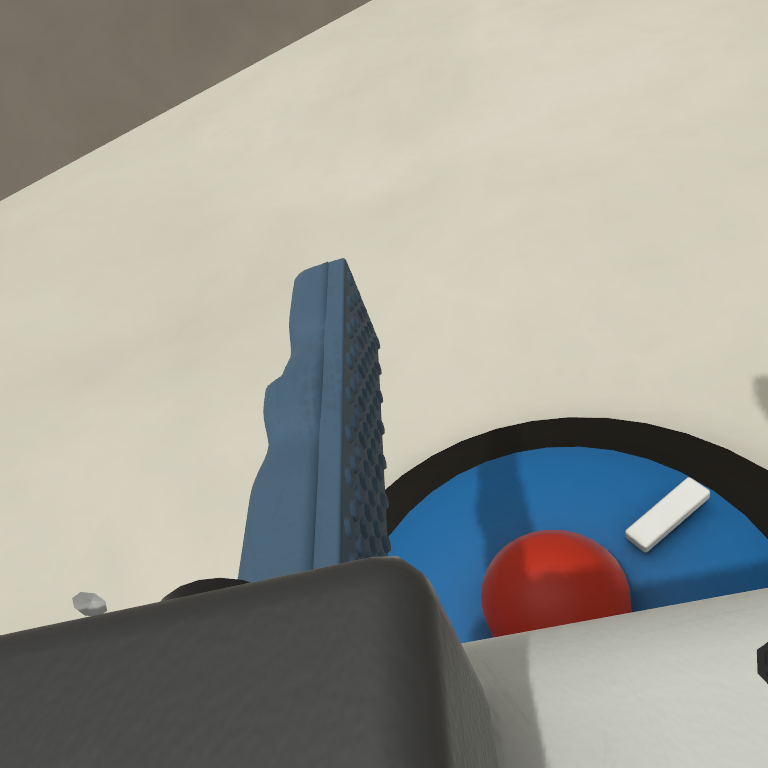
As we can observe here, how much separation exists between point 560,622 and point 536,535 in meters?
0.027

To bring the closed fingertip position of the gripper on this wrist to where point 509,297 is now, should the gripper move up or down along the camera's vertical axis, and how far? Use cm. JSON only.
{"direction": "up", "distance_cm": 3.0}

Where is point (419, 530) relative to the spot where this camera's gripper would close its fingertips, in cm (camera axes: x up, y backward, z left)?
(-6.8, -8.5, -1.6)

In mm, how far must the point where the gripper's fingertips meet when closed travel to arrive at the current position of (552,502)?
113

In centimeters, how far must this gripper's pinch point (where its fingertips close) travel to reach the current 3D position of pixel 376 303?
25.8

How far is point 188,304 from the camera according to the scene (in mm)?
458

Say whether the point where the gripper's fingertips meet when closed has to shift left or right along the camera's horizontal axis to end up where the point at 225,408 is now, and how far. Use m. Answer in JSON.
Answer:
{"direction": "left", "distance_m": 0.086}

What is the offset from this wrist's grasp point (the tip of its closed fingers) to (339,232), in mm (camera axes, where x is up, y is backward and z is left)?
(91, -329, 28)

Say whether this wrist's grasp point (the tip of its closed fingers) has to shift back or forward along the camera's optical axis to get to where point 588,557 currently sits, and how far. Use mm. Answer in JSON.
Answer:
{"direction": "forward", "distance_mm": 36}

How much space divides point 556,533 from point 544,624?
0.028 m

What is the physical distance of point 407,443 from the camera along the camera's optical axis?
0.308 meters

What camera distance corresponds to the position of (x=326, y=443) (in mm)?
91

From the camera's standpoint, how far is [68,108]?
8.148 feet

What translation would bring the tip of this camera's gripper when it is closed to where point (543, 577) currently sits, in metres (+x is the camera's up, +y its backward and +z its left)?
(-0.068, -0.032, -0.045)

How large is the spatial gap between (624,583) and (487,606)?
0.037m

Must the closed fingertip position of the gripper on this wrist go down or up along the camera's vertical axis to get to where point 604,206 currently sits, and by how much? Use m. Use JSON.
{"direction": "up", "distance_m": 0.089}

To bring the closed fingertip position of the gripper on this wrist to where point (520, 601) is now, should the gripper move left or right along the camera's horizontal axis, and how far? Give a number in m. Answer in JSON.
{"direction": "right", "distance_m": 0.039}

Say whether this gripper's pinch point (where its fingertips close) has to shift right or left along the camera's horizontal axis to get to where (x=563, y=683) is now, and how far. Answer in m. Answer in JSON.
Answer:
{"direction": "right", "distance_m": 0.017}

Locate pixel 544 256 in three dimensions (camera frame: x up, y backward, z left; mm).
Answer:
(74, -375, -93)

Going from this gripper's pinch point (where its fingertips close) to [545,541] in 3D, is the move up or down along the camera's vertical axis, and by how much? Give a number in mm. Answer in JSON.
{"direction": "down", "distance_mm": 61}
